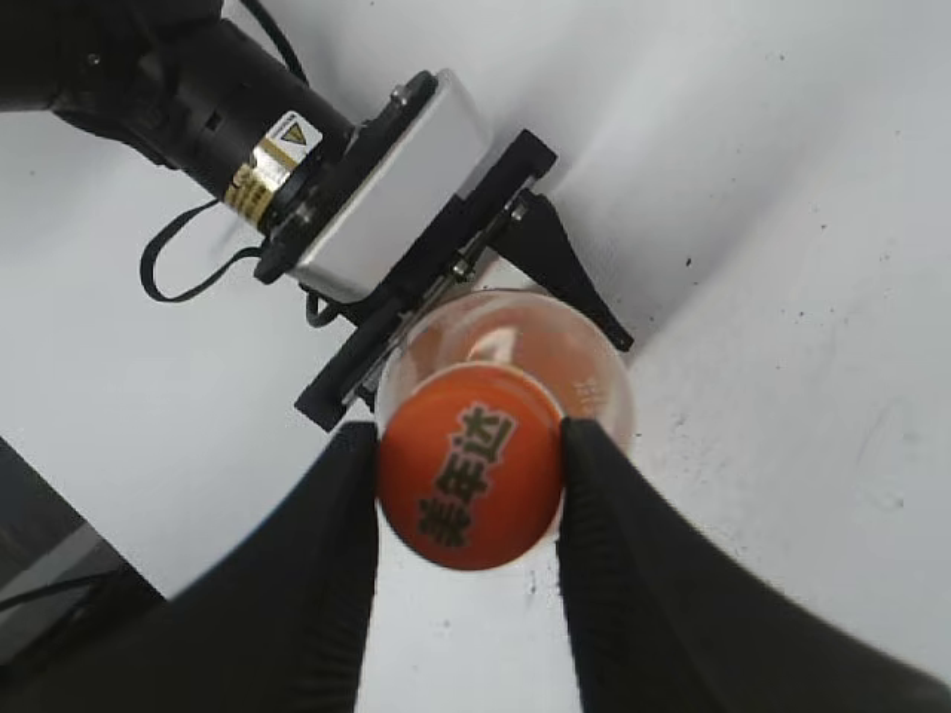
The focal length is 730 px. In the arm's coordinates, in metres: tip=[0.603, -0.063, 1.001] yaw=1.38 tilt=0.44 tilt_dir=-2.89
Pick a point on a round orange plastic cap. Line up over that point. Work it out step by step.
Round orange plastic cap: at (471, 470)
Going straight down, the gripper lands at: (471, 482)
Gap right in the picture ≈ 0.003 m
Gap up in the picture ≈ 0.007 m
Picture right, in the arm's axes = (cos(yaw), sin(yaw)) = (cos(1.38), sin(1.38)) = (0.190, 0.982)
Picture up, in the arm's axes = (-sin(yaw), cos(yaw)) = (-0.982, 0.190)
Move = gap right * picture right + gap up * picture up = 0.003 * (0.190, 0.982) + 0.007 * (-0.982, 0.190) = (-0.006, 0.004) m
Target = tip + move = (0.603, -0.063) + (-0.006, 0.004) = (0.597, -0.059) m
Length of the move = sqrt((-0.006)^2 + 0.004^2) = 0.007 m
Lined up before the move (within 0.02 m)? 0.007 < 0.02, so yes
